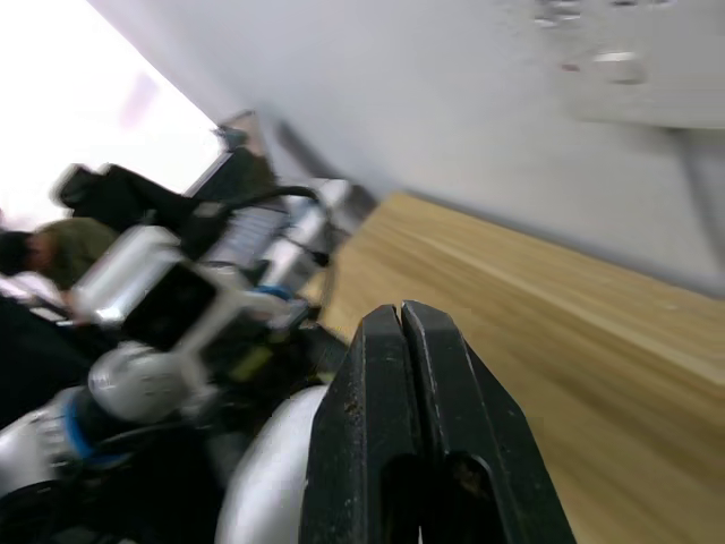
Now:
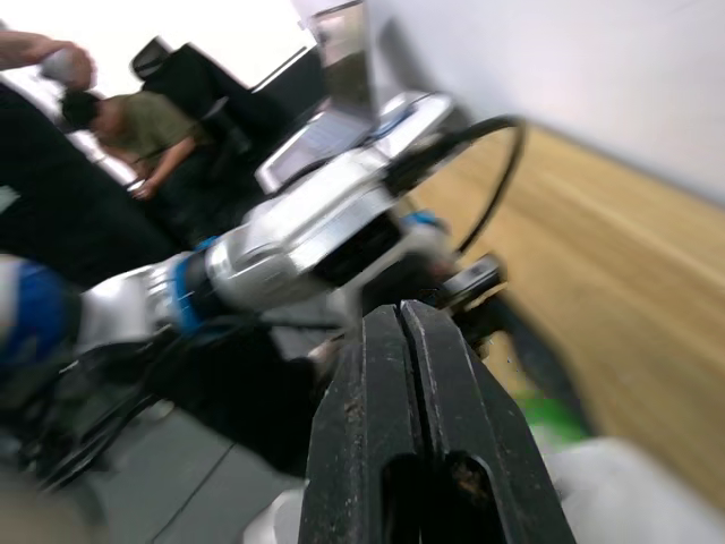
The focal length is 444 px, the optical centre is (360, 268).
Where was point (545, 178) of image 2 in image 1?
[427, 241]
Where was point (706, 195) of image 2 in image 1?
[548, 234]
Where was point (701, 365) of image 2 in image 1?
[562, 383]
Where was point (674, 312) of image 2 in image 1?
[537, 340]
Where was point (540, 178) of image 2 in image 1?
[423, 242]
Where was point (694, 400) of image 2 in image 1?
[561, 416]
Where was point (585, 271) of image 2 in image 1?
[465, 319]
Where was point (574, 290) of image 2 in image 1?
hidden
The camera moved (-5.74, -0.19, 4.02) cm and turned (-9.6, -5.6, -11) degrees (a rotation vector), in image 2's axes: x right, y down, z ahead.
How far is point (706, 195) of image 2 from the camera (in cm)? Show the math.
In image 1: (548, 234)
Lens distortion: too large to triangulate
Depth ≈ 37.9 cm
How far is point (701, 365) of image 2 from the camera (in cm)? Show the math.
In image 1: (562, 383)
Lens distortion: too large to triangulate
Depth ≈ 29.4 cm
